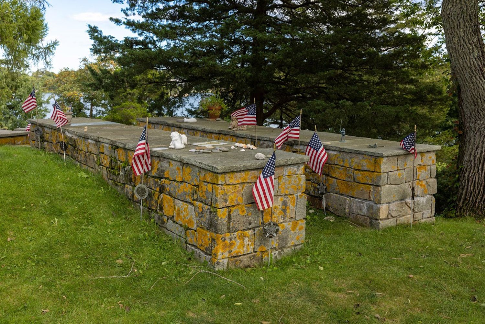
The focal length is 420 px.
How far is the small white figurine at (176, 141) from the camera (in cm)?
542.2
